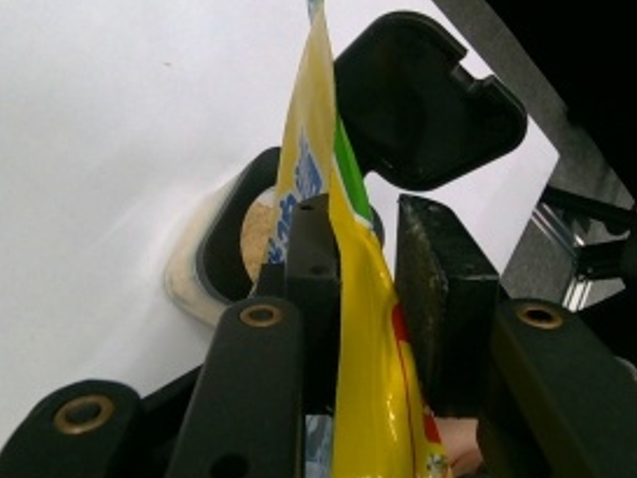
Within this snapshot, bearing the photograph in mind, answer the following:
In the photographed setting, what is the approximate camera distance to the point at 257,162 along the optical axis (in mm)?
219

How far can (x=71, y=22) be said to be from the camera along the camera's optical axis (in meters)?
0.268

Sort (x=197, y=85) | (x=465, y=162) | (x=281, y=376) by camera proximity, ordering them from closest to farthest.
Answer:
(x=281, y=376) → (x=465, y=162) → (x=197, y=85)

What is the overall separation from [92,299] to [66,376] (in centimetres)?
3.8

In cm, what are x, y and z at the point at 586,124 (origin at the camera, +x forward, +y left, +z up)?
(138.3, -73.9, 31.5)

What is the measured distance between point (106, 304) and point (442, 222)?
20.8cm

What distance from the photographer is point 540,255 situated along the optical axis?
4.750 ft

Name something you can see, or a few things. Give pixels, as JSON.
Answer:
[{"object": "pouch", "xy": [353, 301]}]

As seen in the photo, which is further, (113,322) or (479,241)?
(479,241)

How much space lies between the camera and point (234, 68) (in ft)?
1.017

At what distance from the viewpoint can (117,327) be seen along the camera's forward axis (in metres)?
0.255

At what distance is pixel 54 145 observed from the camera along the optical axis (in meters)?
0.254

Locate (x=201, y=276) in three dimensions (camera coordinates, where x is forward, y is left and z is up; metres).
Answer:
(0.209, 0.048, -0.015)

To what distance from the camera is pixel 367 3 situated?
37.1cm

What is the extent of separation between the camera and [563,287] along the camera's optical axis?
1.479 metres

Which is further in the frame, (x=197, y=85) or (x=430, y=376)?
(x=197, y=85)

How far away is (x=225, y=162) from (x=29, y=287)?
12.2 cm

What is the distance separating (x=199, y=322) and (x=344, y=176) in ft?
0.617
